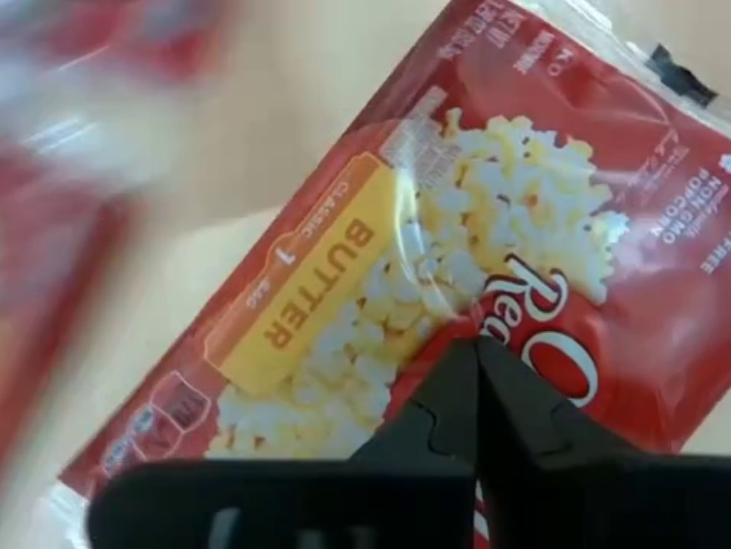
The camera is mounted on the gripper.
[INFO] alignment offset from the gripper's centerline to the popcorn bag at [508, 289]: Right by 1 cm, up by 2 cm
